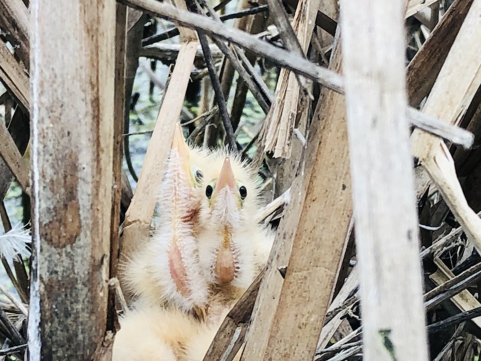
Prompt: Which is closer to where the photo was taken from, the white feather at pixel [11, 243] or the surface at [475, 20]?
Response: Closer: the surface at [475, 20]

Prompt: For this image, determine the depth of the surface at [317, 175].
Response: About 233 mm.

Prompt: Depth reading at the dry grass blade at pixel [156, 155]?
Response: Depth: 359 mm.

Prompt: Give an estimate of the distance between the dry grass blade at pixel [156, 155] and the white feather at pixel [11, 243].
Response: Just about 63 mm.

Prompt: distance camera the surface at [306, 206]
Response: That's 233 mm.

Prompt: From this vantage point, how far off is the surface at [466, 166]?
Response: About 325 mm.

